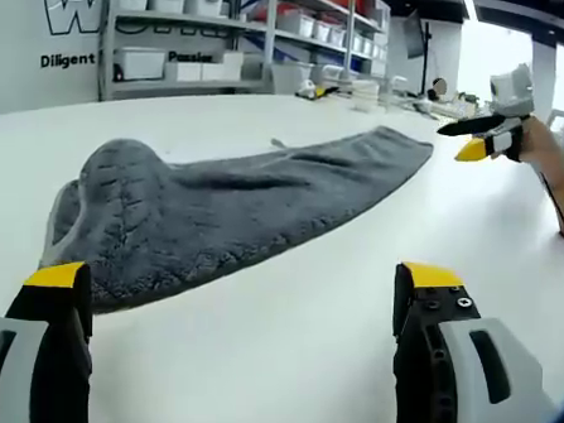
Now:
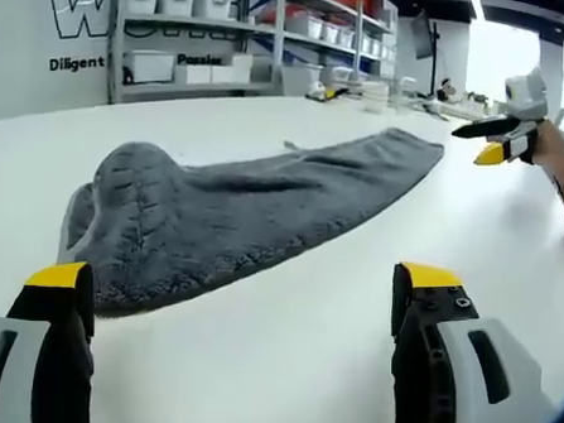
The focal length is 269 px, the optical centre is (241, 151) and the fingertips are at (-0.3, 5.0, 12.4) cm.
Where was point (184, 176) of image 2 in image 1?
[170, 173]
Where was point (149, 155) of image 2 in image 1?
[134, 152]
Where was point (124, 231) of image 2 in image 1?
[108, 228]
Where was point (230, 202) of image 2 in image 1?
[213, 200]
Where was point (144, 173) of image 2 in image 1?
[129, 170]
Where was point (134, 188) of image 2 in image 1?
[119, 185]
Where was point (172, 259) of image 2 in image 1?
[153, 256]
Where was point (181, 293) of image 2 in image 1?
[163, 290]
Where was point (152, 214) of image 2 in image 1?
[135, 210]
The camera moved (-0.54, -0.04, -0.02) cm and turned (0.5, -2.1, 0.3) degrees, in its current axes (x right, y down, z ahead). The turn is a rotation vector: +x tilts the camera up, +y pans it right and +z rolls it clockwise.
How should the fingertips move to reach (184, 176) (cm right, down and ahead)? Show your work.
In image 1: (170, 173)
Lens distortion: small
Corrected for the turn = (170, 173) rotated by (-0.5, 2.1, -0.3) degrees = (181, 176)
Disparity in x = 181 - 184 = -3 px, too small to triangulate
Depth ≈ 27.8 cm
Right of the camera = (x - centre x) · depth / focal length = (184 - 241) · 27.8 / 269 = -5.9 cm
Down from the camera = (y - centre y) · depth / focal length = (176 - 151) · 27.8 / 269 = 2.6 cm
From the fingertips = (right, down, depth) - fingertips = (-5.9, 2.6, 27.8) - (-0.3, 5.0, 12.4) = (-5.6, -2.4, 15.4) cm
Between the fingers? no
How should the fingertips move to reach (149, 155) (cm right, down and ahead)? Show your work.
In image 1: (134, 152)
Lens distortion: small
Corrected for the turn = (134, 152) rotated by (-0.5, 2.1, -0.3) degrees = (145, 155)
Disparity in x = 145 - 149 = -4 px, too small to triangulate
Depth ≈ 23.3 cm
Right of the camera ≈ -8.3 cm
Down from the camera ≈ 0.4 cm
From the fingertips = (right, down, depth) - fingertips = (-8.3, 0.4, 23.3) - (-0.3, 5.0, 12.4) = (-8.0, -4.6, 10.9) cm
Between the fingers? no
